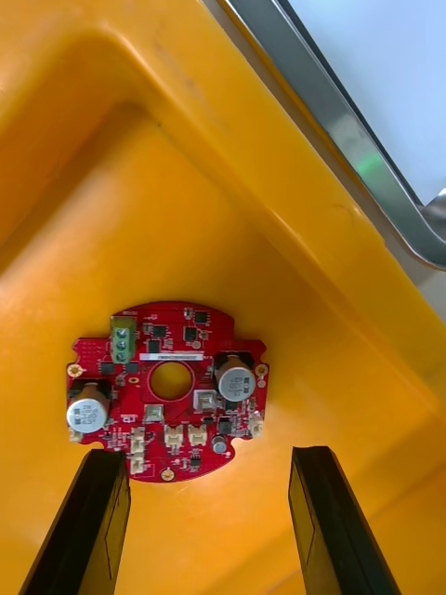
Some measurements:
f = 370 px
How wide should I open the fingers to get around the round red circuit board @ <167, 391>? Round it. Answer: 0.09 m
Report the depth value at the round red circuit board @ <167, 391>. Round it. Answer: 0.17 m
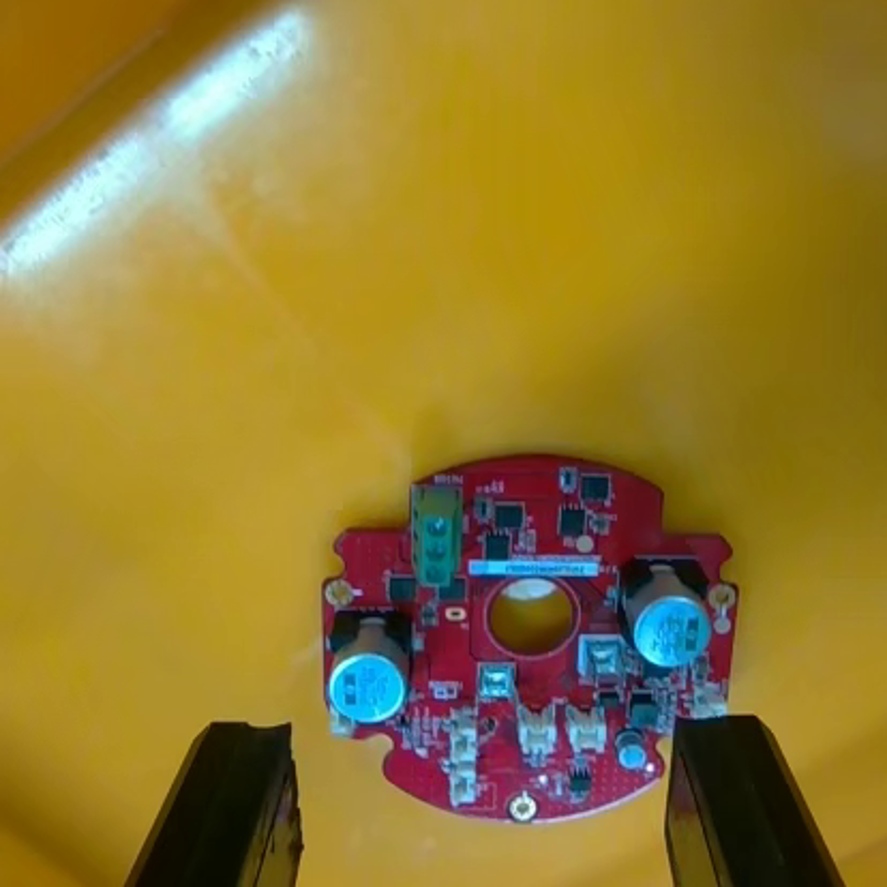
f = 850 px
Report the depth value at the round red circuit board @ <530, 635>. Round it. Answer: 0.19 m
